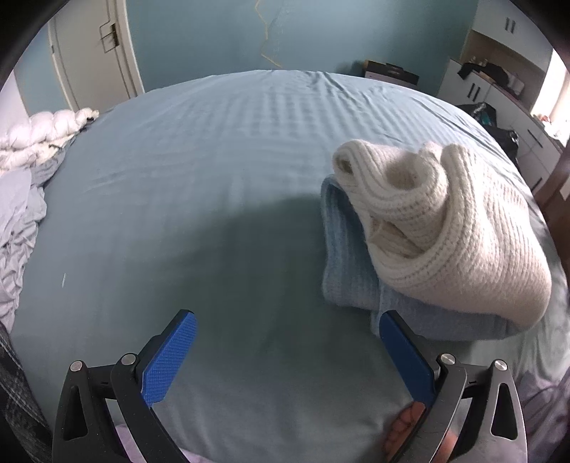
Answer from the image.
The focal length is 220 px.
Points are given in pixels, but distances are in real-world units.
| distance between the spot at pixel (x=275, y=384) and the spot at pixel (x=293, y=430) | 5.2 centimetres |
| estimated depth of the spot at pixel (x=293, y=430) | 14.8 centimetres |
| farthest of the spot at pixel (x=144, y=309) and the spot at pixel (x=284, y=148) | the spot at pixel (x=284, y=148) |
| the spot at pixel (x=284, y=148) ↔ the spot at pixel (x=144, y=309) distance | 29.7 centimetres |
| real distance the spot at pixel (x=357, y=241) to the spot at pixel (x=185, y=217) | 20.4 centimetres |
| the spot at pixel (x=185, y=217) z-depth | 25.3 centimetres |
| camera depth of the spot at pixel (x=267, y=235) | 24.5 centimetres |
